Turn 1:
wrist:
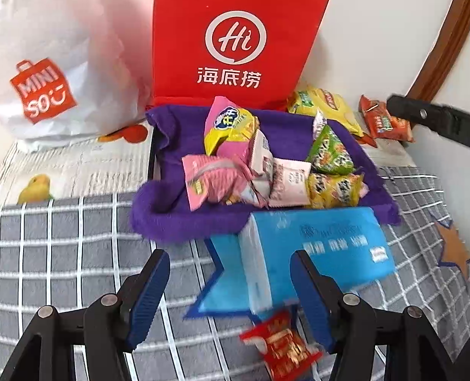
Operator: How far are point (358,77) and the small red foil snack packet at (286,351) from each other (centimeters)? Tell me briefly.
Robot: approx 57.3 centimetres
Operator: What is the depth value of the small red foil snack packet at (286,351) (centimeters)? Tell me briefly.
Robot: 16.3 centimetres, roughly.
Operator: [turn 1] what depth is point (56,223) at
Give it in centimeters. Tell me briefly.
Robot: 20.6 centimetres from the camera.
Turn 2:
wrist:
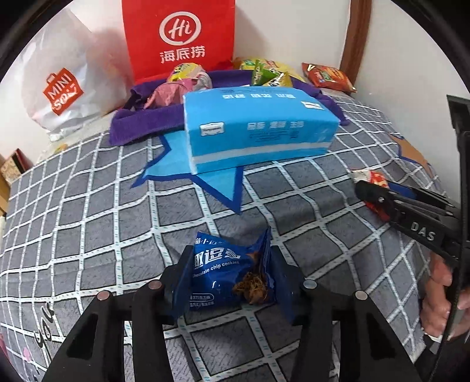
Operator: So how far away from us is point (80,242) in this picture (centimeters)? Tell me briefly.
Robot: Approximately 12.1 centimetres.
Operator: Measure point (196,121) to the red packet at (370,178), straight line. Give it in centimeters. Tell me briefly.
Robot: Around 17.1 centimetres.
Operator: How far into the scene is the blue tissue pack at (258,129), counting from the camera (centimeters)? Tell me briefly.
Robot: The blue tissue pack at (258,129) sits about 14.3 centimetres away.
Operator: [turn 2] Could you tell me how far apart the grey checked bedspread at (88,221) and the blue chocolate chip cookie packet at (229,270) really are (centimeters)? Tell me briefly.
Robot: Around 14.5 centimetres.
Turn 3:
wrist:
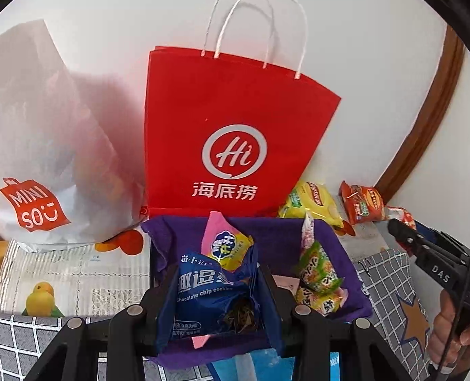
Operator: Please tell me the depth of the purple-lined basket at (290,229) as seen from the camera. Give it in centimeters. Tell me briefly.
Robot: It's 37.0 centimetres away.
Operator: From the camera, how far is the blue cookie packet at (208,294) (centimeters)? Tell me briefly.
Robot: Roughly 9.0 centimetres from the viewpoint.
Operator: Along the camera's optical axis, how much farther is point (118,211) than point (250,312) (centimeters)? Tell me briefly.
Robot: Close to 16.9 centimetres.
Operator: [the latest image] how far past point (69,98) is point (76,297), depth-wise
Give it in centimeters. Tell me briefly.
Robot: I'd say 4.1 centimetres.
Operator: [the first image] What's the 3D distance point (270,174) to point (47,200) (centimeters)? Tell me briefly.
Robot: 26.8 centimetres or so.
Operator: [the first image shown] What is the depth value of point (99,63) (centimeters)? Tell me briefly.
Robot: 22.4 centimetres from the camera.
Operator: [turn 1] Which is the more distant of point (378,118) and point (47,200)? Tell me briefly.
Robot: I think point (378,118).
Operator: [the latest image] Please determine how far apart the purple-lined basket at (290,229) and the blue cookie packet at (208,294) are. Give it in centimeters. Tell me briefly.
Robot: The distance is about 30.3 centimetres.
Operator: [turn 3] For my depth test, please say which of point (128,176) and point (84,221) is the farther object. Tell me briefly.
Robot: It's point (128,176).
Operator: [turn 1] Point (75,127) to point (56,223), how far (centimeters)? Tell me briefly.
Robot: Roughly 14.7 centimetres.
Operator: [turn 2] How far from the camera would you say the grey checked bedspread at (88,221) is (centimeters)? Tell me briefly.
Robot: Roughly 13.5 centimetres from the viewpoint.
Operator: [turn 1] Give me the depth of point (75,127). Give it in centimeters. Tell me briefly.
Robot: Roughly 27.1 centimetres.
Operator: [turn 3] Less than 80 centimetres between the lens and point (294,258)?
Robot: Yep.
